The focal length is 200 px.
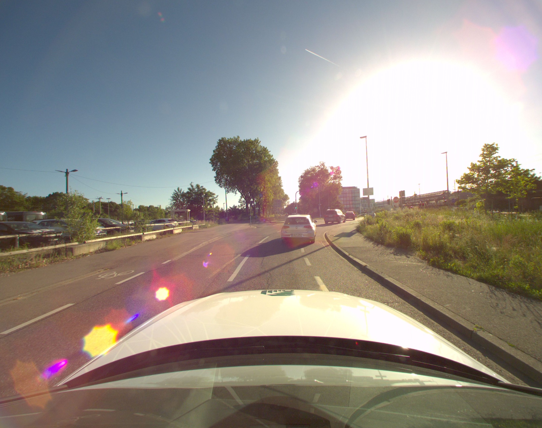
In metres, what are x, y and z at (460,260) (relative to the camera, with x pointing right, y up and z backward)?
(5.07, -1.27, -5.53)

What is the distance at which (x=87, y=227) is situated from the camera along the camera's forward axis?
10.9m

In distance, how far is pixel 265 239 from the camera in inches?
471

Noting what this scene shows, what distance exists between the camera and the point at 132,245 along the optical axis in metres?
10.9

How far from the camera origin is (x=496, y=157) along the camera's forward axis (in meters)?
17.0

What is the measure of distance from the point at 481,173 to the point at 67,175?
4711 centimetres

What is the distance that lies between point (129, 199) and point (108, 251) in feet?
24.8

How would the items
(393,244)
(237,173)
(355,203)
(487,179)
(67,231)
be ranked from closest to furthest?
(393,244)
(67,231)
(487,179)
(237,173)
(355,203)

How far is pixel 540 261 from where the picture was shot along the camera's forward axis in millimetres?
3753

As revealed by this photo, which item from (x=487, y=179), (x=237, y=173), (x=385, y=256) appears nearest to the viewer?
(x=385, y=256)

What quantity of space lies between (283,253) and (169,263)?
4012 millimetres

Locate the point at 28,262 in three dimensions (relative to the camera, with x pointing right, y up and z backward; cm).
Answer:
(-839, -168, -690)

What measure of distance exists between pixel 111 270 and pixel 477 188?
80.2 ft

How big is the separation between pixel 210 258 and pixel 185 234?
10047 mm

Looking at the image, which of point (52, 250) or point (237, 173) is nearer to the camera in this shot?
point (52, 250)

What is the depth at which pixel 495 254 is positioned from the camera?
5.09 metres

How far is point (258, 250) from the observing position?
8477mm

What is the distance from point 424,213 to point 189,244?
1967cm

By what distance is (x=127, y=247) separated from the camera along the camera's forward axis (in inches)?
405

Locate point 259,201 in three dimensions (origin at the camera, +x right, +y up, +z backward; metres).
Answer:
(-5.27, 3.74, -68.77)

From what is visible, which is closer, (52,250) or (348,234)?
(52,250)

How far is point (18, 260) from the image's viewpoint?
22.2 ft
